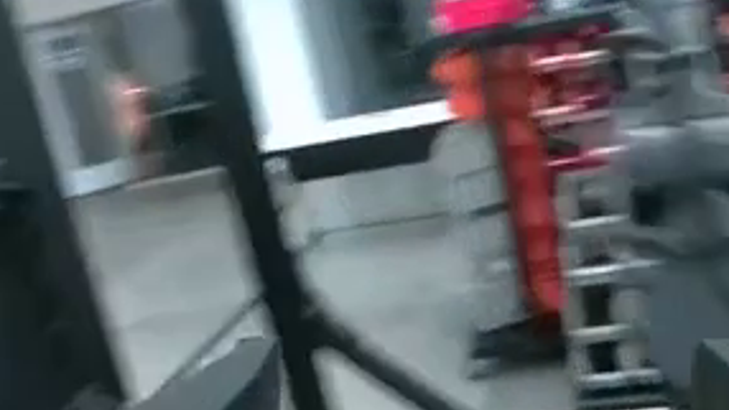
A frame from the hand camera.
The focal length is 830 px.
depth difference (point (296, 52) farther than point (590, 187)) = 9.7 feet
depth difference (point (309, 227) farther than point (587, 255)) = 10.0 feet
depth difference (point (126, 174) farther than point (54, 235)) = 7.6 feet
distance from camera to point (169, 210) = 19.0 feet
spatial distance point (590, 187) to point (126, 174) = 12.4 feet
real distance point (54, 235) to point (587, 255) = 6.4 feet
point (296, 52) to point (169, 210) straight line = 4.7 feet
